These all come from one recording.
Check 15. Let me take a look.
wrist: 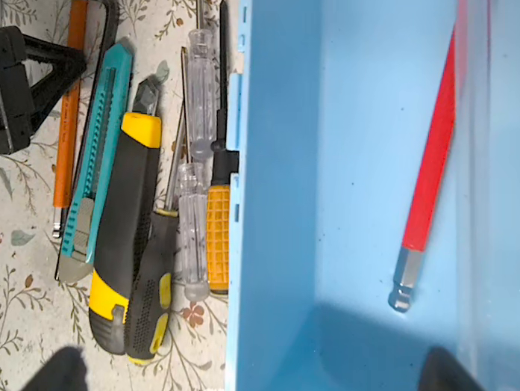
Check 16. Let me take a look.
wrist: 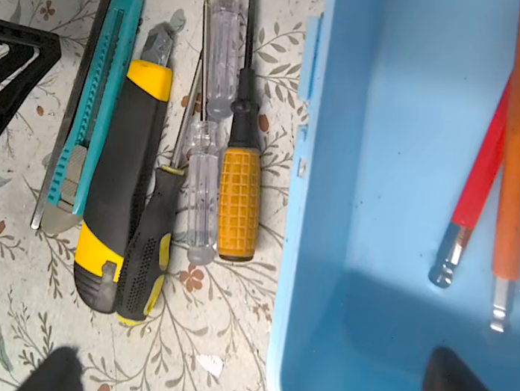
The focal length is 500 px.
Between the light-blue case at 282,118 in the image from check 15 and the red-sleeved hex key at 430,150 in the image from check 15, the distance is 69 mm.
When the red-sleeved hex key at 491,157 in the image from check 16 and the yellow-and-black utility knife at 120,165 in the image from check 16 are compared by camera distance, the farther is the yellow-and-black utility knife.
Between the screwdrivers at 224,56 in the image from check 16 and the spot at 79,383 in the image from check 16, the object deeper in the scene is the screwdrivers at 224,56 in the image from check 16.
